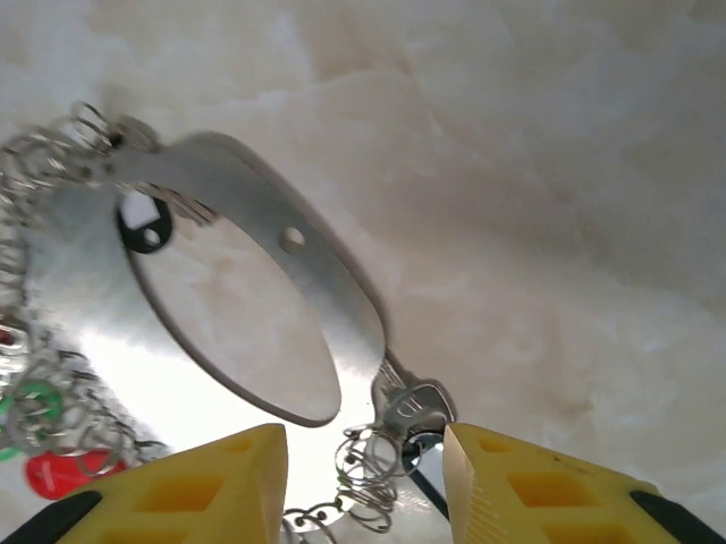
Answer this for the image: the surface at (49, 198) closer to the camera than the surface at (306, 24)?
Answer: No
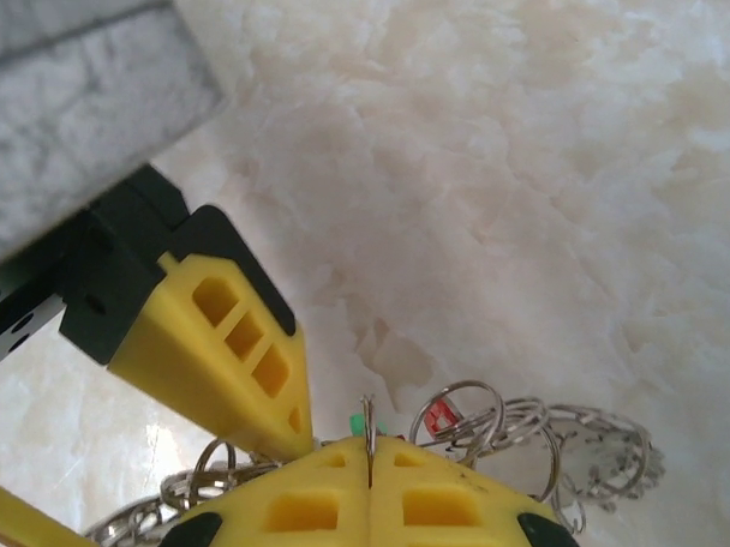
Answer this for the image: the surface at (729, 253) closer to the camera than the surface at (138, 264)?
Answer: No
